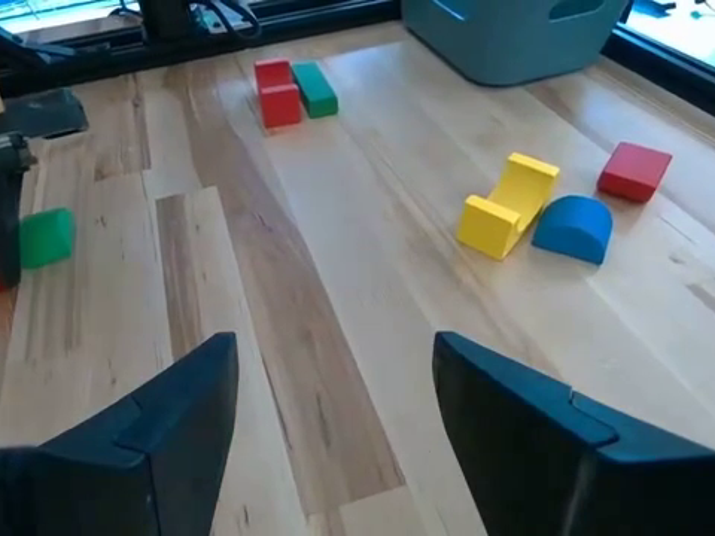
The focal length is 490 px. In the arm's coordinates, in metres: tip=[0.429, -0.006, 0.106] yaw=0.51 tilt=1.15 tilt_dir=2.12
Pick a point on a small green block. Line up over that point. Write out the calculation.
Small green block: pixel (45, 235)
Where the gripper would land: (350, 521)
Offset right in the picture: about -0.176 m
Offset up in the picture: about 0.163 m
Picture right, in the arm's axes = (cos(yaw), sin(yaw)) = (cos(0.51), sin(0.51)) = (0.873, 0.488)
Picture up, in the arm's axes = (-sin(yaw), cos(yaw)) = (-0.488, 0.873)
Move = offset right * picture right + offset up * picture up = -0.176 * (0.873, 0.488) + 0.163 * (-0.488, 0.873) = (-0.233, 0.056) m
New position = tip + move = (0.429, -0.006) + (-0.233, 0.056) = (0.196, 0.050) m
Length of the move = sqrt((-0.233)^2 + 0.056^2) = 0.240 m
Lined up already (within 0.02 m)? 0.240 >= 0.02, so no
